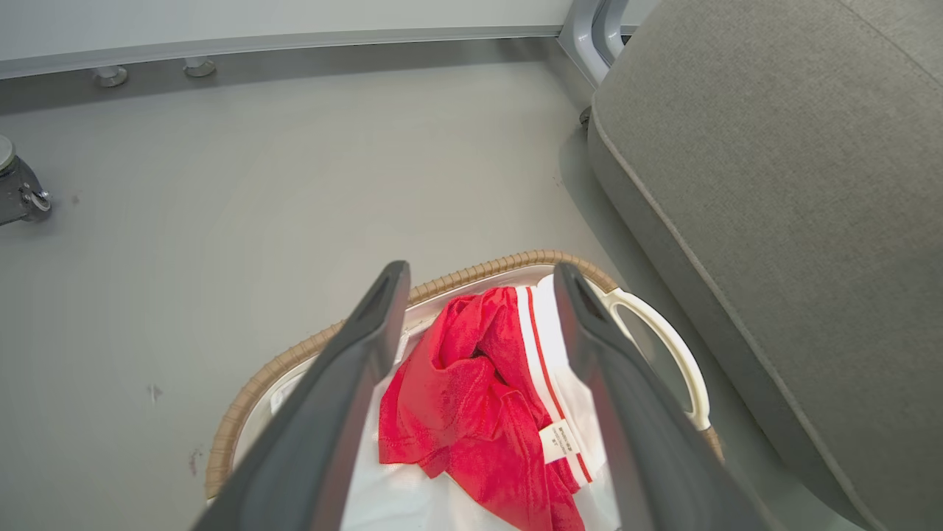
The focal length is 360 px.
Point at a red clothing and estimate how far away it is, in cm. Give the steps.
Position in the image: (463, 411)
Endpoints: (379, 456), (544, 406)
Span in the image = √((544 − 379)² + (456 − 406)²) = 172 px
True span ≈ 13.0 cm
Depth = focal length × true span ÷ span in the image = 360 × 13.0 ÷ 172 = 27.2 cm
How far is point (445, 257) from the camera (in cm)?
43.3
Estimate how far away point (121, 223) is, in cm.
36.0
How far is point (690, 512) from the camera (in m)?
0.049
